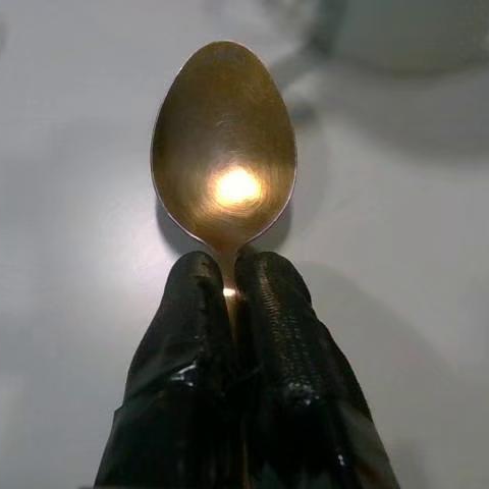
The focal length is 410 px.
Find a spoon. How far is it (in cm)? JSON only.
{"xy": [222, 145], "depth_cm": 11.7}
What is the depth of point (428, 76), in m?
0.157
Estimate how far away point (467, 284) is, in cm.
11.9
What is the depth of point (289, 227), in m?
0.124
